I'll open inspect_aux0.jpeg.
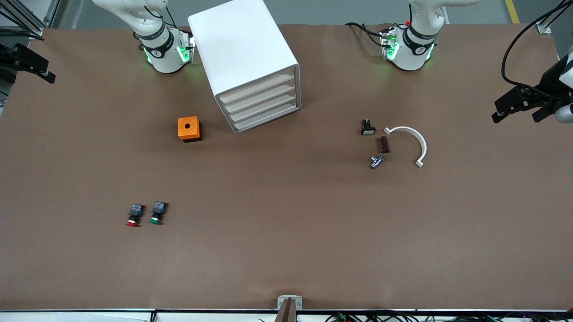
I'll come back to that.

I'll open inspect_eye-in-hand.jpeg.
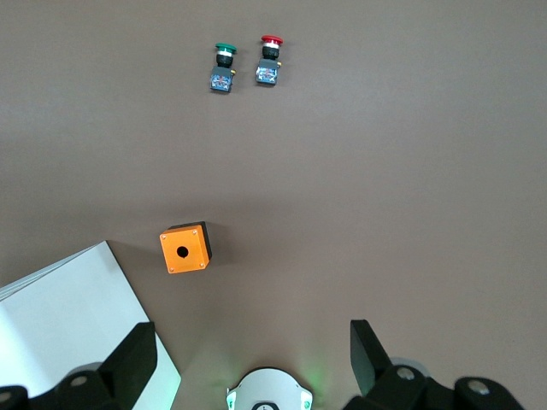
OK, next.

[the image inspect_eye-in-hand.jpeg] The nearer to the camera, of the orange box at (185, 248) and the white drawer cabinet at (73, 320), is the white drawer cabinet.
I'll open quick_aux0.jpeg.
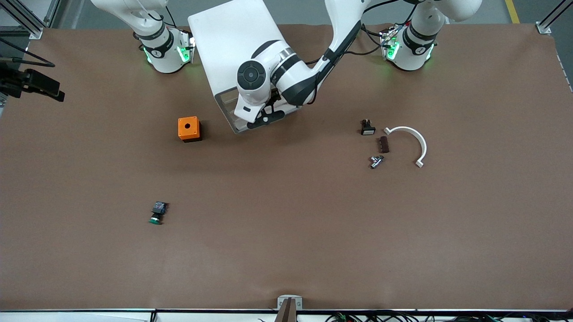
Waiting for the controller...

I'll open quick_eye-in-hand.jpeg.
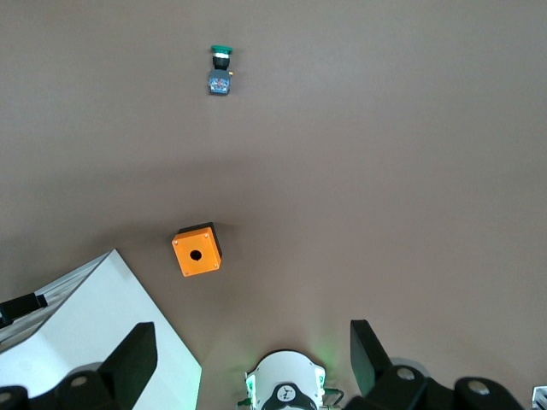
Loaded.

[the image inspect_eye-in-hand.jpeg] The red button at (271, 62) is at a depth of fifty-seven centimetres.
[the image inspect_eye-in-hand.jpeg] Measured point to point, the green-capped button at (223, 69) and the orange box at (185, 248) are thirty-three centimetres apart.
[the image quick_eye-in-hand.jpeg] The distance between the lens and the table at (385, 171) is sixty-six centimetres.
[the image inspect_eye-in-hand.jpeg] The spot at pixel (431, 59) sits fifty-nine centimetres from the camera.
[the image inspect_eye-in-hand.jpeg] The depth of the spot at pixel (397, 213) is sixty-five centimetres.
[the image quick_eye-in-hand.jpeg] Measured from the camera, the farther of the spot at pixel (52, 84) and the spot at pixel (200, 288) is the spot at pixel (200, 288).
